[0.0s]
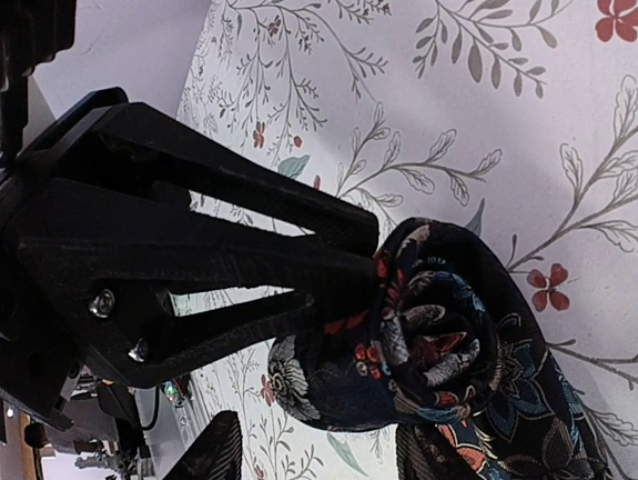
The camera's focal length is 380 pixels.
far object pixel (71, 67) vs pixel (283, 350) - pixel (71, 67)
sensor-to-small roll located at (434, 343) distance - 8.6 cm
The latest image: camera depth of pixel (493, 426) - 9.2 cm
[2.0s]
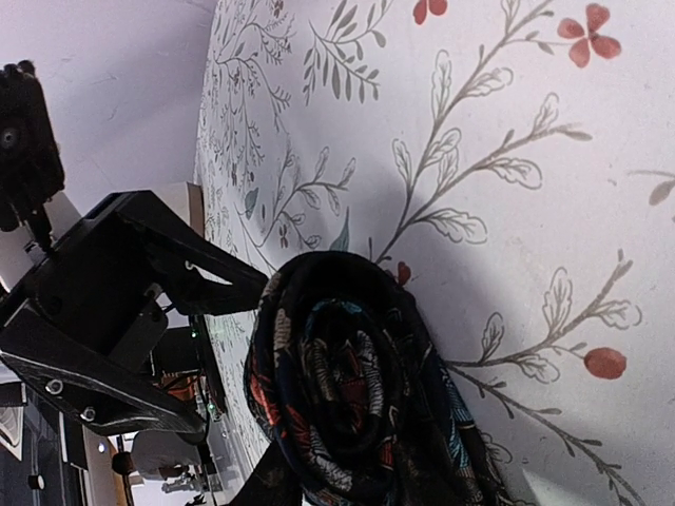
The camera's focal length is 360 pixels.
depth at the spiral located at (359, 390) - 7.9 cm
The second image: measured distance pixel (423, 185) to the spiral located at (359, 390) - 5.1 cm
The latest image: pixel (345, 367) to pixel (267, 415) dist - 2.3 cm
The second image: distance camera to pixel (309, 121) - 13.9 cm
